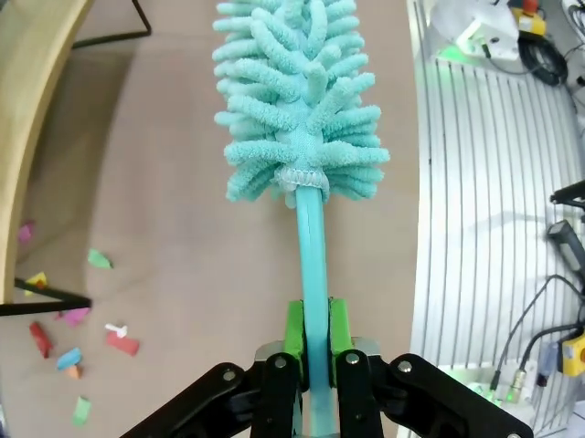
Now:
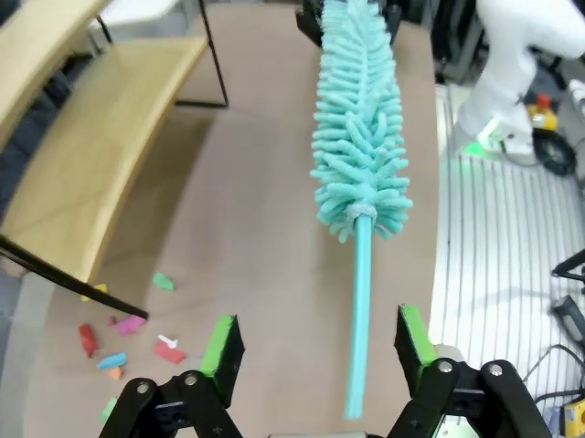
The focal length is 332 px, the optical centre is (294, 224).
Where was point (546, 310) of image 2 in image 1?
[541, 236]
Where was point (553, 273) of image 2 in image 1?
[551, 198]
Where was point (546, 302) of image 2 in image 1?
[541, 227]
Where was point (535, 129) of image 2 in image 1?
[521, 32]
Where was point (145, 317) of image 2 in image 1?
[89, 304]
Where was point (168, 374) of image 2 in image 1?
[126, 366]
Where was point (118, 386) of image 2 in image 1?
[80, 385]
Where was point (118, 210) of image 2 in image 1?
[15, 203]
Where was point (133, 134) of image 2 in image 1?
[21, 100]
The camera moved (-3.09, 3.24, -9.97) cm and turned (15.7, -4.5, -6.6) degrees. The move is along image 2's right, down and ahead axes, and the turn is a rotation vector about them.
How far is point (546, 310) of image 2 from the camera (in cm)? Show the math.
In image 1: (541, 236)
Lens distortion: too large to triangulate
Estimated depth ≈ 54.8 cm
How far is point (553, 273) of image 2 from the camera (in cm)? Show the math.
In image 1: (551, 198)
Lens distortion: too large to triangulate
Estimated depth ≈ 48.7 cm
